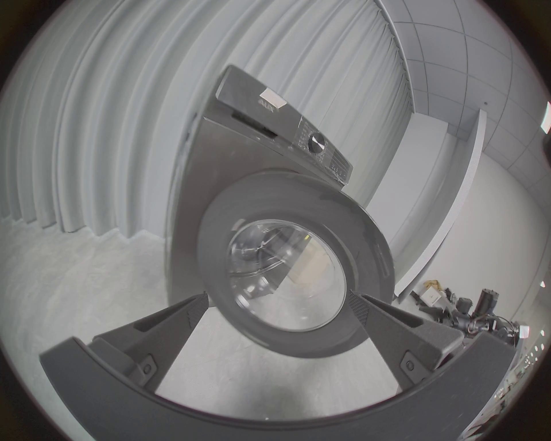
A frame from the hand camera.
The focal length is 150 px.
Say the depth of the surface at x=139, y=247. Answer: 0.663 m
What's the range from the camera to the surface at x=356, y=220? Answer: 0.218 m
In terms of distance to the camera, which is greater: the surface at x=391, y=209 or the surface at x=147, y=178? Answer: the surface at x=391, y=209
